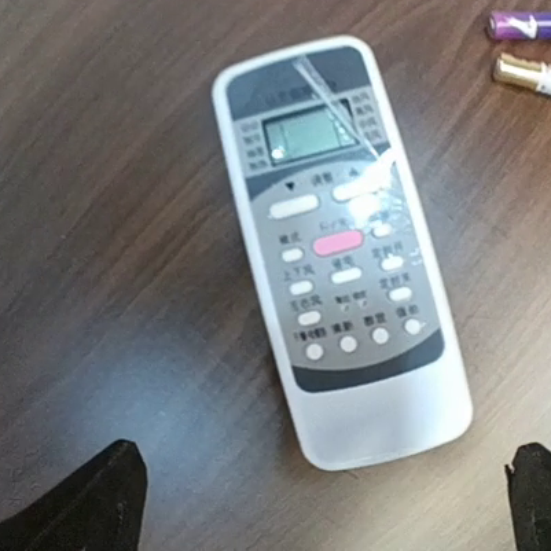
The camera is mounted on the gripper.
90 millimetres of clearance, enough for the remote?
yes
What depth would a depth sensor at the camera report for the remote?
134 millimetres
